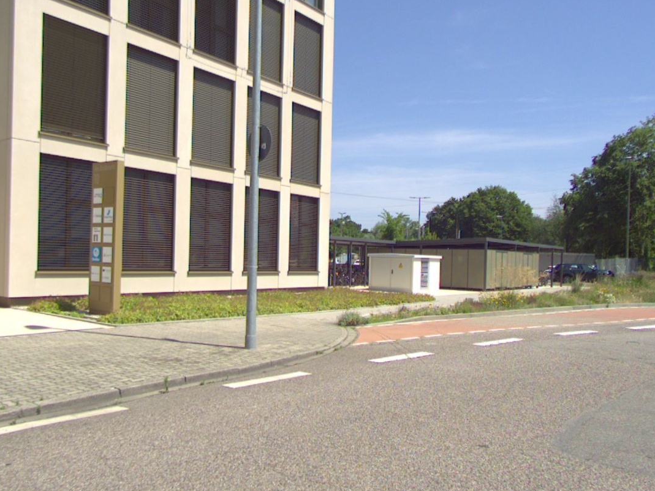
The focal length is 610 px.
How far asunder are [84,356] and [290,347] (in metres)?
3.45

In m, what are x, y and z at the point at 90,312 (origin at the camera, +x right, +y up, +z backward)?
(-5.63, -1.54, -13.87)

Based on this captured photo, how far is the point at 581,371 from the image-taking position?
29.3 ft

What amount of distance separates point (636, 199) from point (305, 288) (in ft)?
161

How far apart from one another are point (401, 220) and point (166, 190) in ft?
136

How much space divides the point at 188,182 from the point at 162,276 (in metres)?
3.10

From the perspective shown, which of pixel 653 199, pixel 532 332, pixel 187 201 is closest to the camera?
pixel 532 332

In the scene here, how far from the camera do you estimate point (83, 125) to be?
16.2 metres

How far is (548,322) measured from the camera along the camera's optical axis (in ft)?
52.0

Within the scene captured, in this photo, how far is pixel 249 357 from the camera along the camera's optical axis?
8836mm

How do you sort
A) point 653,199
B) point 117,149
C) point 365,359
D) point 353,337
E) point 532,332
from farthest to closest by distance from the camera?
1. point 653,199
2. point 117,149
3. point 532,332
4. point 353,337
5. point 365,359

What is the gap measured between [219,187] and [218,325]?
8.98 m

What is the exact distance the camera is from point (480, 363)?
953cm

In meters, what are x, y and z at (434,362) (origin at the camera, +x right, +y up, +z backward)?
(1.60, -1.71, -9.48)

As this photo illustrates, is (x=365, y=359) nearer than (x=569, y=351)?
Yes

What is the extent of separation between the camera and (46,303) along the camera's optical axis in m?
13.8

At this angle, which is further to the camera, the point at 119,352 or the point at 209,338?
the point at 209,338

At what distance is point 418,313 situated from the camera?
1716 centimetres

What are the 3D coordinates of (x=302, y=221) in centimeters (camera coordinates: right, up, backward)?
(-107, 93, -2492)

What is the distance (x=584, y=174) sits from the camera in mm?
72372

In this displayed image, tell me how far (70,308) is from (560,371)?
10741mm

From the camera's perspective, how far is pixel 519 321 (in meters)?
15.9

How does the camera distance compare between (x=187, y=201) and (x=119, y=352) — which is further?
(x=187, y=201)
